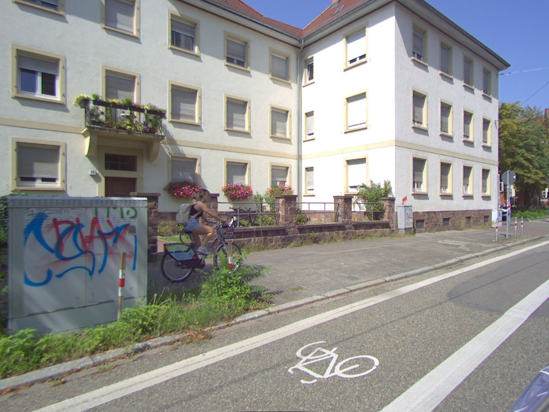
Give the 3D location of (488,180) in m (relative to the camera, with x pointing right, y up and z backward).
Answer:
(13.52, 1.54, -21.36)

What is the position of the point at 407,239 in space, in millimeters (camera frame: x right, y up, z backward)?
(5190, -1253, -13214)

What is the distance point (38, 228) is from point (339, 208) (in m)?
10.3

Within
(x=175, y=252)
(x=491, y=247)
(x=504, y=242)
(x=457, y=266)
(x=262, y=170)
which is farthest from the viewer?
(x=262, y=170)

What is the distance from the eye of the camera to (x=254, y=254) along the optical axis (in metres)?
9.41

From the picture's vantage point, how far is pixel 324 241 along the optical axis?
11.8 m

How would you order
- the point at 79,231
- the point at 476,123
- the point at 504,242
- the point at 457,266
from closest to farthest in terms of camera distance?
the point at 79,231 → the point at 457,266 → the point at 504,242 → the point at 476,123

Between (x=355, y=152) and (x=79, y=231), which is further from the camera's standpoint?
(x=355, y=152)

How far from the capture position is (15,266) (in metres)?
3.56

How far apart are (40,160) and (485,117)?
2331cm

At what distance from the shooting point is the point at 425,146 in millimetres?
16222

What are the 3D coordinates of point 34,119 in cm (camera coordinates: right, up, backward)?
(-819, 283, -1169)

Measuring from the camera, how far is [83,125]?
12.6m

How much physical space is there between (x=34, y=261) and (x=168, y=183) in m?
11.2

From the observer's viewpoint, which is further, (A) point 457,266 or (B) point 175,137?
(B) point 175,137

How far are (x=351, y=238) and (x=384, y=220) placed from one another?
222 centimetres

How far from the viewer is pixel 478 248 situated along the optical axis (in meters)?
11.5

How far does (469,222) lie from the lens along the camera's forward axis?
19.3 m

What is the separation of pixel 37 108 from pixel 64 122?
0.86 m

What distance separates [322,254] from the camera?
9.50 m

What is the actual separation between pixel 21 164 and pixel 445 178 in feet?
61.3

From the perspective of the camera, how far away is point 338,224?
12.3 m

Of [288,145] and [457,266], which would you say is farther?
[288,145]
